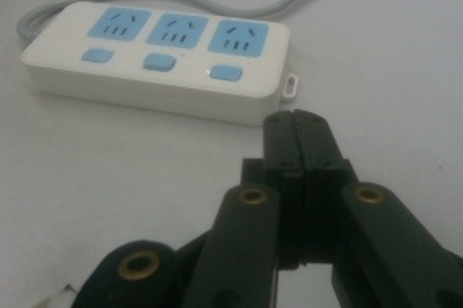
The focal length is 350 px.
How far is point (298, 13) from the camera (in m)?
0.293
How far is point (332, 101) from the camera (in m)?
0.233
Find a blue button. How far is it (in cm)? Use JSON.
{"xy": [157, 63], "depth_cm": 21.0}
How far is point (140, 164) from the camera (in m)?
0.203
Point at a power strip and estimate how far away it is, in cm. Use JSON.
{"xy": [186, 63], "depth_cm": 21.3}
